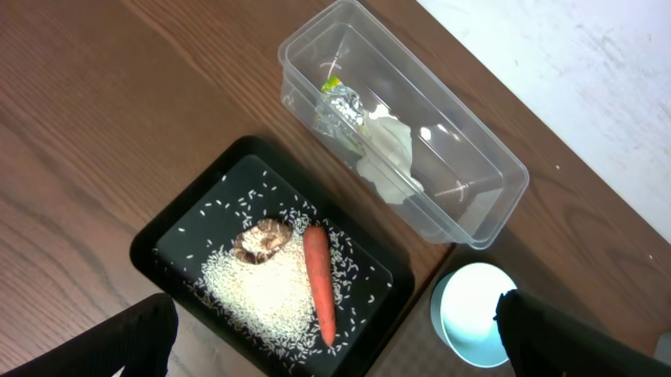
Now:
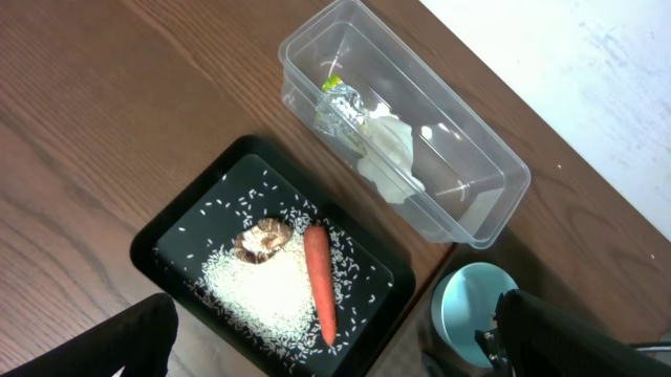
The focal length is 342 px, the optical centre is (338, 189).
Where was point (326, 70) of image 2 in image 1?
[325, 71]
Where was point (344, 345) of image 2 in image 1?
[343, 345]
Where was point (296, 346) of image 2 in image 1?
[295, 346]
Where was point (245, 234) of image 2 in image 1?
[245, 234]
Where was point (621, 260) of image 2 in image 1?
[619, 260]
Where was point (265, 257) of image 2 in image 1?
[265, 257]
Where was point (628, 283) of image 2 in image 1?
[626, 283]
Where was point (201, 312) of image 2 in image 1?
[201, 313]
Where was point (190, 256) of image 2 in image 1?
[189, 256]
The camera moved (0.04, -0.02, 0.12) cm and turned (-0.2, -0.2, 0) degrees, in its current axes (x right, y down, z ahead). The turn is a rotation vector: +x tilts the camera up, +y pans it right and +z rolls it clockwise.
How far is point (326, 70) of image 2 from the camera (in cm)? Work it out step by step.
In image 1: (325, 71)
Lens distortion: small
With the camera's turn undone = (325, 71) rotated by (0.2, 0.2, 0) degrees = (326, 70)
Shift in x = 326 − 326 = 0 px, too small to triangulate
Estimated depth ≈ 47.9 cm
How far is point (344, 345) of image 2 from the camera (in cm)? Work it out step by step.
In image 1: (343, 345)
Lens distortion: small
With the camera's turn undone = (343, 345) rotated by (0.2, 0.2, 0) degrees = (344, 344)
Shift in y = 344 − 345 = -1 px, too small to triangulate
Estimated depth ≈ 39.9 cm
